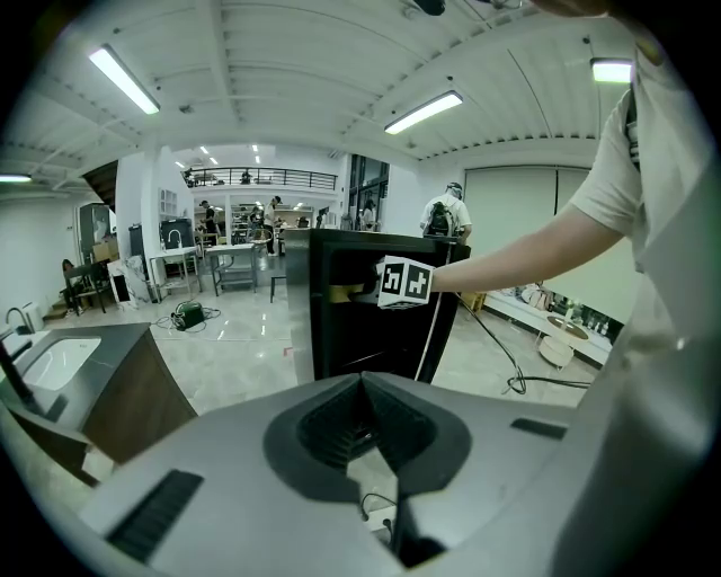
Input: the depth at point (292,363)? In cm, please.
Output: 135.2 centimetres, roughly.
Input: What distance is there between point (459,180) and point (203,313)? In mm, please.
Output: 4726 millimetres
